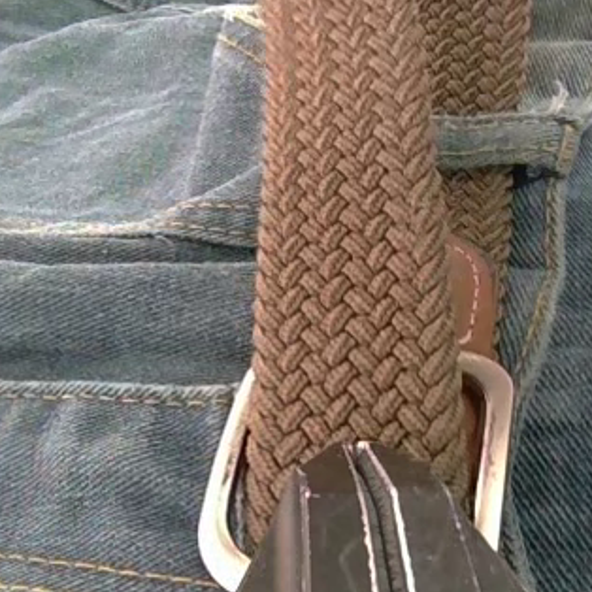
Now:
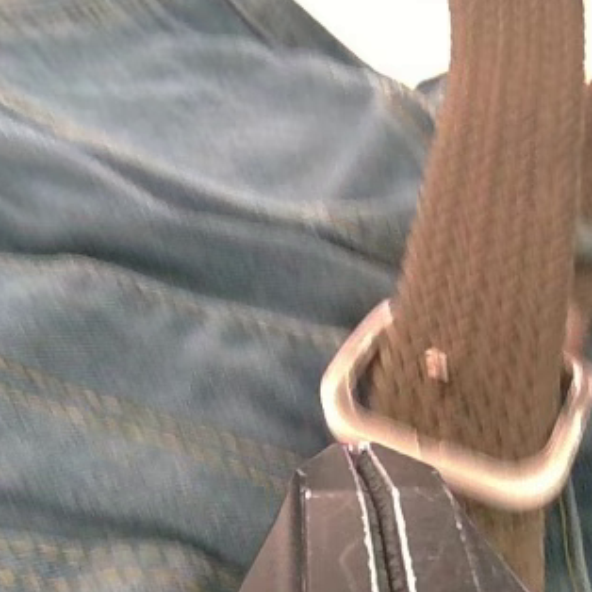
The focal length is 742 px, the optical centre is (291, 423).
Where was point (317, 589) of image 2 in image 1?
moved
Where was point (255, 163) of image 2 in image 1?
[115, 165]
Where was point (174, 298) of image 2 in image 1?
[26, 393]
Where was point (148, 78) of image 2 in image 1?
out of view
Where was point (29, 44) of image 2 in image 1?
out of view
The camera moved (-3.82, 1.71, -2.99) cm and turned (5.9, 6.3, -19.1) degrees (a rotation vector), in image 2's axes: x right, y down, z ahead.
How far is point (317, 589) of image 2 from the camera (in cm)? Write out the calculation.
Match in image 1: it moved, so can't triangulate
Estimated depth: about 6.4 cm
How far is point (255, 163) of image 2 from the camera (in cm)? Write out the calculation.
Match in image 1: (115, 165)
Lens distortion: small
Corrected for the turn = (115, 165) rotated by (-5.9, -6.3, 19.1) degrees = (118, 185)
Disparity in x = 118 - 255 = -137 px
Pixels from centre = 118 - 291 = -173 px
Depth = (focal length * move right - pixels from centre * move ahead) / disparity = (742 * (-3.82) - (-173) * (-2.99)) / (-137) = (-2834.44 - 517.27) / (-137) = -3351.71 / (-137) = 24.5 cm
